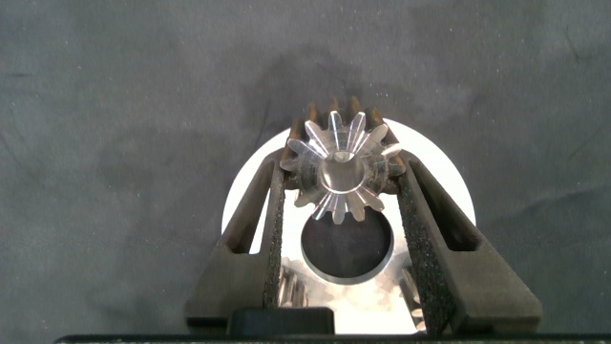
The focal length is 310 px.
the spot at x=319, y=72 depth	15.7 centimetres
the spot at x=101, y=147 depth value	17.1 centimetres
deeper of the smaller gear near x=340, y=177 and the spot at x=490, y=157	the spot at x=490, y=157
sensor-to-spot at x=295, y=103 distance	16.1 centimetres
